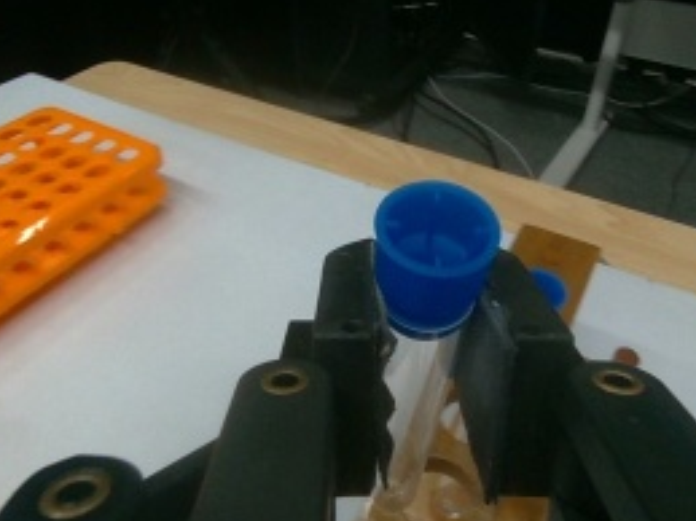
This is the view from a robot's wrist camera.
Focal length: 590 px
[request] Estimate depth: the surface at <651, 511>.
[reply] About 50 millimetres
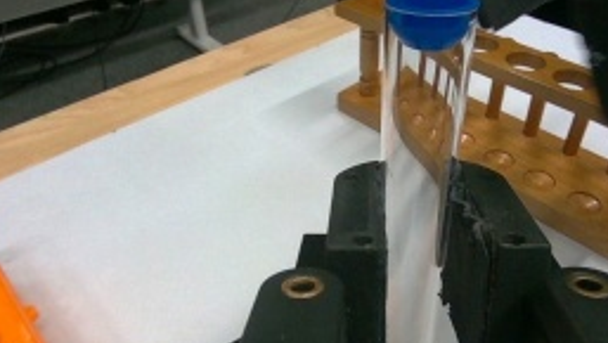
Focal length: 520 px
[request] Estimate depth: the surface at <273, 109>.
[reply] About 411 millimetres
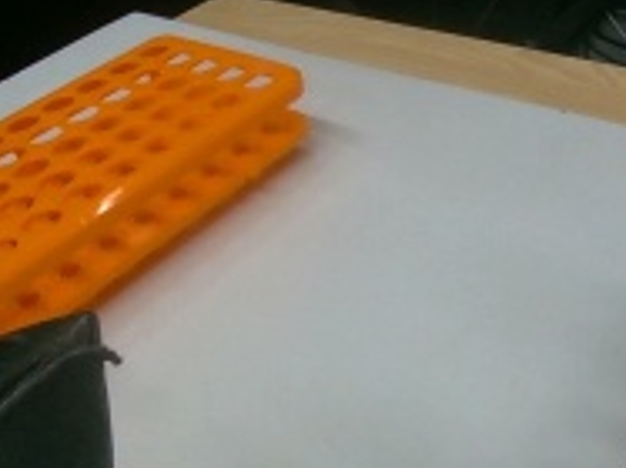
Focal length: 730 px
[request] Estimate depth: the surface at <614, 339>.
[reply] About 270 millimetres
